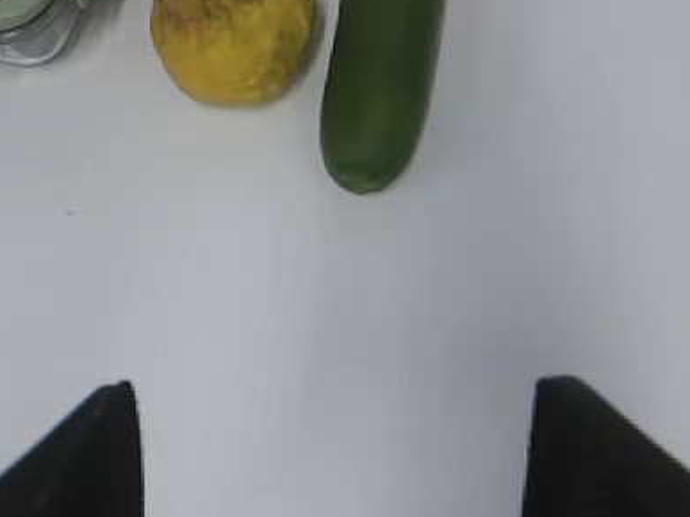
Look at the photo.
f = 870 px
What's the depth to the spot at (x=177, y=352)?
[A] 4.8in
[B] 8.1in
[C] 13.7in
[C] 13.7in
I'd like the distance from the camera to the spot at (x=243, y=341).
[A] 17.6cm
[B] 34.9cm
[B] 34.9cm
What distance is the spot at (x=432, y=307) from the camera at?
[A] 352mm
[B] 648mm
[A] 352mm
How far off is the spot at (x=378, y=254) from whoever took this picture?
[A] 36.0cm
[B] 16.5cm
[A] 36.0cm
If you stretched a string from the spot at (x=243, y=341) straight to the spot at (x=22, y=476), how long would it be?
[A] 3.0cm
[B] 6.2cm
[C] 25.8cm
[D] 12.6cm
[C] 25.8cm
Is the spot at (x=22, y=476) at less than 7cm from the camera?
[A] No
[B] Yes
[A] No
